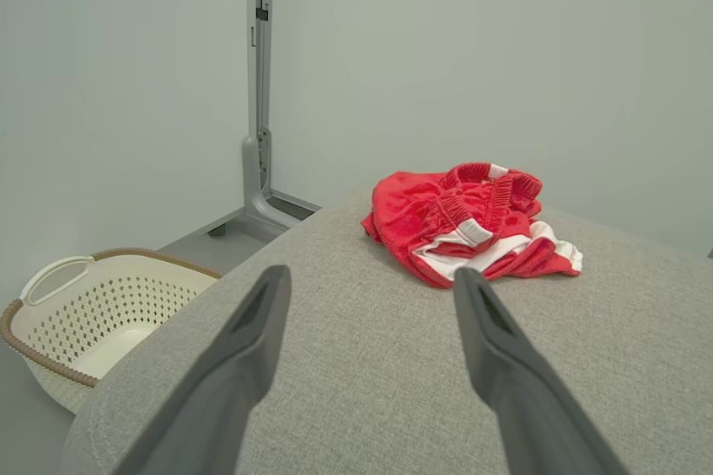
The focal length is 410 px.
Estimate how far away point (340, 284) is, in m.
0.326
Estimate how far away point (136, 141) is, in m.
0.681
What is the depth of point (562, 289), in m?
0.343
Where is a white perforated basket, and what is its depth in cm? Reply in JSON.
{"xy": [72, 328], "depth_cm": 64.9}
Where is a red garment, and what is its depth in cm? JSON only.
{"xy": [450, 221], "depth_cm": 31.9}
